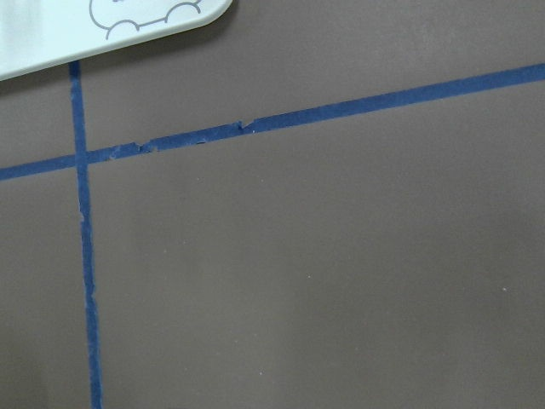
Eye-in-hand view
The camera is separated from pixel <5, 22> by 0.33 metres.
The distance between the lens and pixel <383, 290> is 0.25 metres.
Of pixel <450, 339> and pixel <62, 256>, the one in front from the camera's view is pixel <450, 339>.
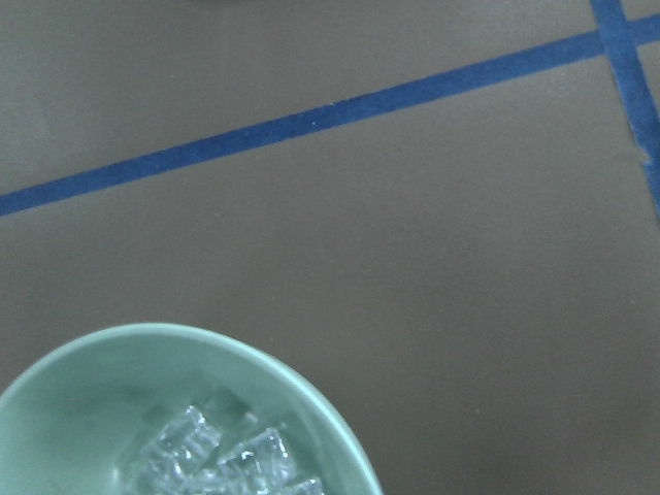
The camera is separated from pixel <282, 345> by 0.18 metres.
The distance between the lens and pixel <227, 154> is 0.20 metres.
